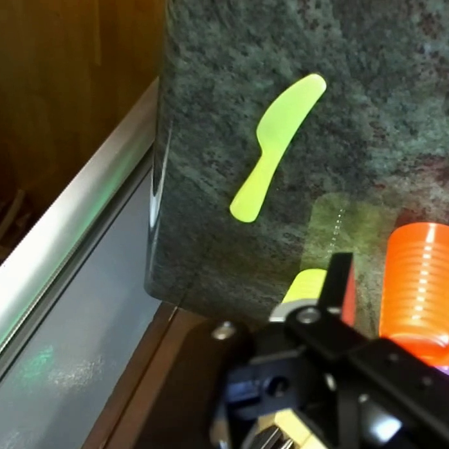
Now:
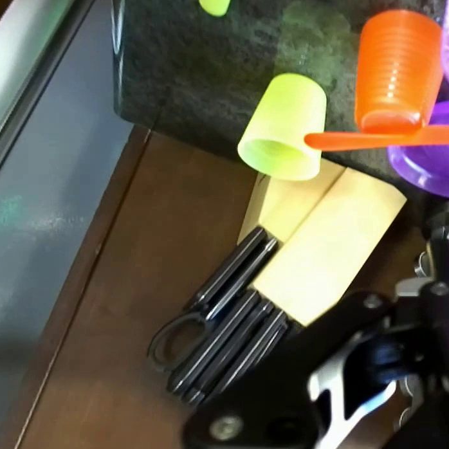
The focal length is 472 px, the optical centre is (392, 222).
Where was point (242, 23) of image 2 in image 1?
[270, 227]
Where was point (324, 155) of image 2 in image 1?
hidden
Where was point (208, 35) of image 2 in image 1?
[237, 234]
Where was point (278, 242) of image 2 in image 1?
[294, 442]
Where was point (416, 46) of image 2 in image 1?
[445, 261]
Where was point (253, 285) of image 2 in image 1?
out of view
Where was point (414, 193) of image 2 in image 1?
hidden
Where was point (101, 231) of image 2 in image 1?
[108, 422]
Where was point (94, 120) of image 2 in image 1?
[124, 295]
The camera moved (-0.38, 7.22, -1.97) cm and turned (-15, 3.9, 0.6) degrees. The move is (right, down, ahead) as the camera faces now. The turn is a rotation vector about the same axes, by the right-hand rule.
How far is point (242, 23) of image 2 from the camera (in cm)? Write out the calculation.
Same point in image 1: (270, 227)
Lens distortion: small
Without the rotation = (270, 227) rotated by (15, -3.9, -0.6) degrees = (230, 101)
Disparity in y = 101 - 23 = 78 px
Pixels from centre = 101 - 222 = -121 px
Depth = (focal length · move down - pixels from centre · move ahead) / disparity = (472 · 7.22 - (-121) · (-1.97)) / 78 = (3407.84 - 238.37) / 78 = 3169.47 / 78 = 40.6 cm
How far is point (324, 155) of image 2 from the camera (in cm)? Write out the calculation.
Same point in image 1: hidden, so can't triangulate
Estimated depth ≈ 60.2 cm
